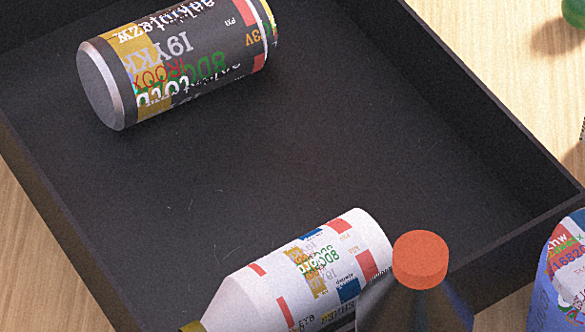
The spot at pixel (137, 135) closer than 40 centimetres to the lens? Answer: no
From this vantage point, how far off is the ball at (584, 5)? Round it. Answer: around 110 centimetres
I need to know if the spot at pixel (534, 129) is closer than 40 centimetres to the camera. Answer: no
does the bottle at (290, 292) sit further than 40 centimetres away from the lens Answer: yes
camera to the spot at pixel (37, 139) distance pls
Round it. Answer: around 106 centimetres
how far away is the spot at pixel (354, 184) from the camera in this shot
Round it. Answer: around 103 centimetres
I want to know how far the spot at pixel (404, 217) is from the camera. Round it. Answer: around 101 centimetres
